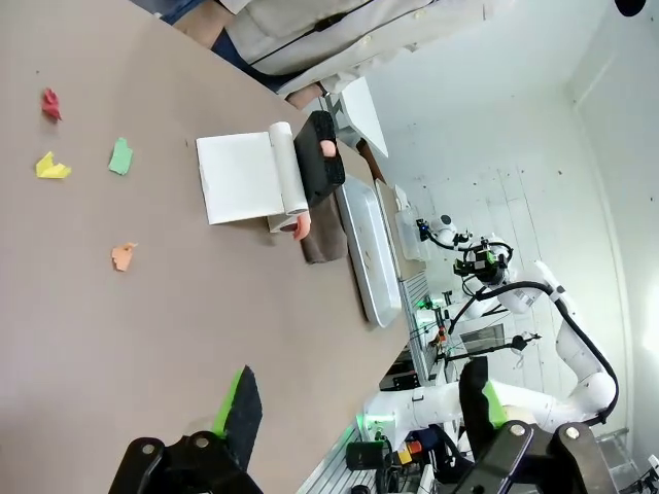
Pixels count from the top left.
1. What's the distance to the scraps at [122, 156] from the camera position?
~29 centimetres
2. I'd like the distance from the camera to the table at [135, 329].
~27 centimetres
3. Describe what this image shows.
A gripper camera view of a brown work surface with small colored scraps and a white roll on it, with a person at the edge and a white robot arm setup in the background.
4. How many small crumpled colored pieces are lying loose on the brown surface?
Four
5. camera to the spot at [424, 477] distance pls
~109 centimetres
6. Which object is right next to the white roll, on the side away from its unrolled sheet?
A black boxy object is right next to the roll.
